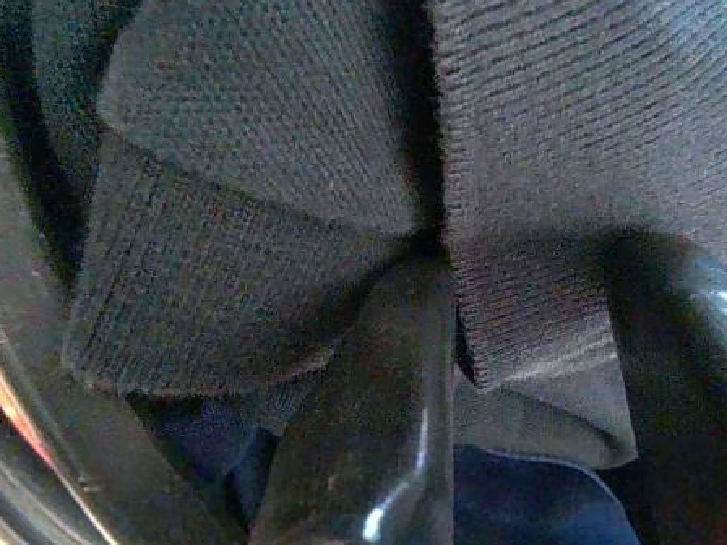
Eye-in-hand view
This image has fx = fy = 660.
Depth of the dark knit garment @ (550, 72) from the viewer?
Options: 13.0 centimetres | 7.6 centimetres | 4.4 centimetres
7.6 centimetres

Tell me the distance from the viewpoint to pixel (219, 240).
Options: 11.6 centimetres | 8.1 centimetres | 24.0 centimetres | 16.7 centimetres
8.1 centimetres

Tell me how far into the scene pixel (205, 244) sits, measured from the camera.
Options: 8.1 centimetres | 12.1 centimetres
8.1 centimetres

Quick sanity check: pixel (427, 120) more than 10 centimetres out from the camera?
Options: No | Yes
No

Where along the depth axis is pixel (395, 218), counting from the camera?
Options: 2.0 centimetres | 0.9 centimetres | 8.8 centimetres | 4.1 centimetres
8.8 centimetres

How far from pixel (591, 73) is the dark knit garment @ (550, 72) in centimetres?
0.6 centimetres

